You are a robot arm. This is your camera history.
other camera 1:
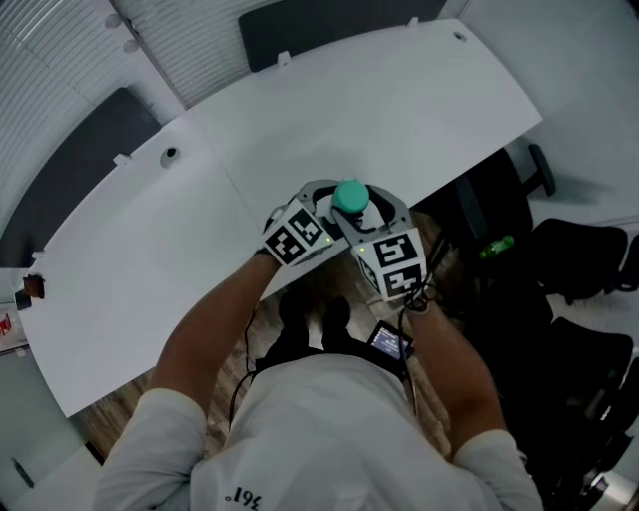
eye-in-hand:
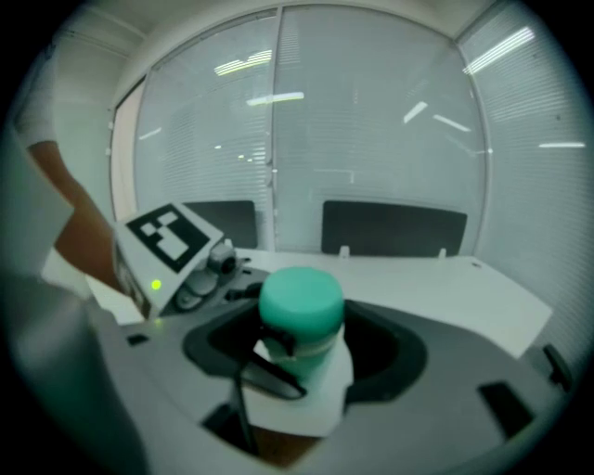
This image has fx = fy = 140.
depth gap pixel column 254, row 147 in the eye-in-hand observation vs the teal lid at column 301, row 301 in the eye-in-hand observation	19in
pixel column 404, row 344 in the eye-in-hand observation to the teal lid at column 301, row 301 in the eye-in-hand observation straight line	2in
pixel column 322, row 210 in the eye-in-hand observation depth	23in
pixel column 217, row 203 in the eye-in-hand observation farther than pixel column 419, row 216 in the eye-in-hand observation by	5in
